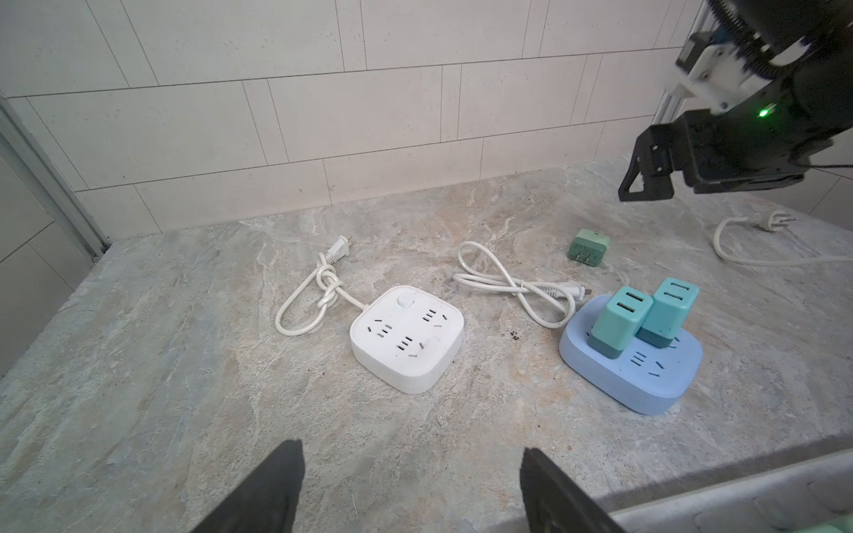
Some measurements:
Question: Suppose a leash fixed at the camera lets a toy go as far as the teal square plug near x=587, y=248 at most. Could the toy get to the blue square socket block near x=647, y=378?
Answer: yes

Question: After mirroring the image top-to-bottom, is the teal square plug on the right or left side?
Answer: right

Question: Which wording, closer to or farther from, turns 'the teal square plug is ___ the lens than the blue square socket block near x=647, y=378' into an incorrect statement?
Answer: closer to

